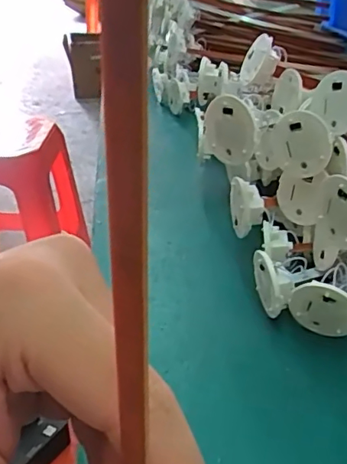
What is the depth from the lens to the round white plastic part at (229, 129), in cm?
30.1
